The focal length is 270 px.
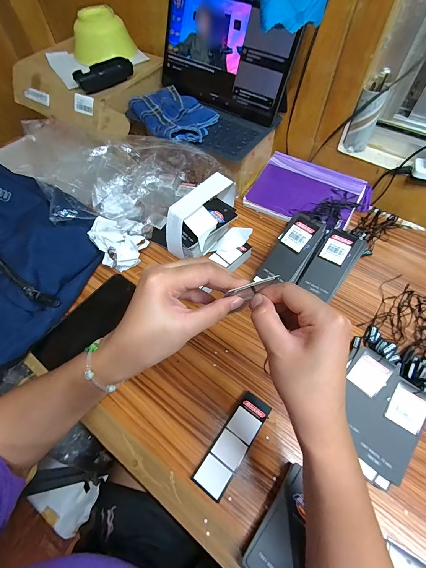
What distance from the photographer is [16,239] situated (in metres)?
0.434

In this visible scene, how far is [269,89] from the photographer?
48.3cm

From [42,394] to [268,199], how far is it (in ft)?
1.625

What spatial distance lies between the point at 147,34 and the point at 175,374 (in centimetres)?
74.4

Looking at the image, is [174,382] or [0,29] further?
[0,29]

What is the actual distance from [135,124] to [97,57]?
15.3cm

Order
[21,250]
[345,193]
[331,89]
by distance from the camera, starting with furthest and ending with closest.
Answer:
[345,193] > [331,89] > [21,250]

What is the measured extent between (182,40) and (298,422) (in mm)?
663

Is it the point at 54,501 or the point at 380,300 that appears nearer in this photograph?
the point at 380,300

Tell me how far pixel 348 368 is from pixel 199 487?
0.763ft

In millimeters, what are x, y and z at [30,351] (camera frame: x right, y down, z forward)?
(-271, 100, 405)

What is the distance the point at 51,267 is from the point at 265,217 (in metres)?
0.392

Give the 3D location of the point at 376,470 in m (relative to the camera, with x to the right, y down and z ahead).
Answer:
(0.186, 0.213, 0.313)

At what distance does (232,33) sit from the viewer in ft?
1.560

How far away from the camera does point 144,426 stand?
354mm

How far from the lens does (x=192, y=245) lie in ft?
1.432

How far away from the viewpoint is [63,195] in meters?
0.449

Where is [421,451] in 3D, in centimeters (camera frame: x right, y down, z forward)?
(25.7, 20.6, 33.8)

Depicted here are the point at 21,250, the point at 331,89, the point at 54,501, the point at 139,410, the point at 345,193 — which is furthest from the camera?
the point at 54,501

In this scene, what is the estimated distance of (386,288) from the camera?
1.495ft

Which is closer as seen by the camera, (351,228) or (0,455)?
(0,455)

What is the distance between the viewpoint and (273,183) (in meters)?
0.581

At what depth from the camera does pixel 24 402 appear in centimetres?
25.9
